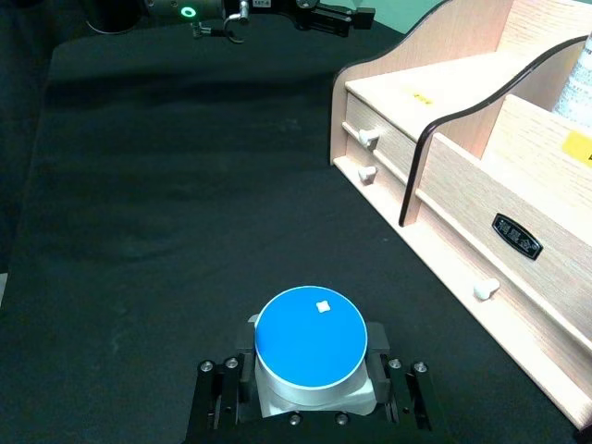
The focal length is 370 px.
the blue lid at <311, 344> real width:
1.7 in
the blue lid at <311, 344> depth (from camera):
5.6 in
